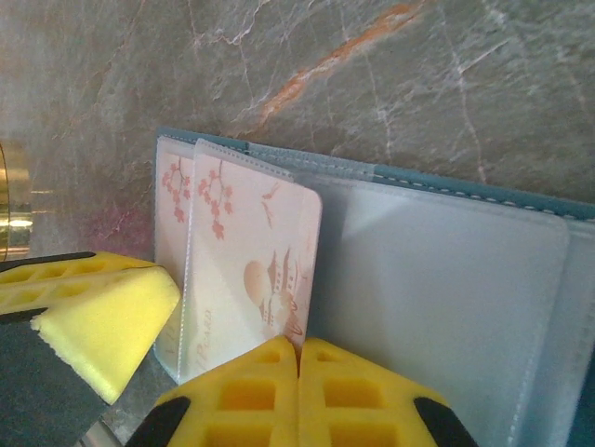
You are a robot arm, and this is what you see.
the others at <246, 251> depth (centimeters): 9.9
larger camera distance the surface at <44, 111> or the surface at <355, 89>: surface at <44, 111>
depth at the surface at <309, 64> (centimeters): 10.0
distance between the surface at <292, 155> and the others at <246, 251> (centimeters): 3.0
measured distance the surface at <309, 64> to the surface at <355, 89> (centimeters): 1.8
the surface at <46, 410> distance from viewpoint (centimeters): 10.4
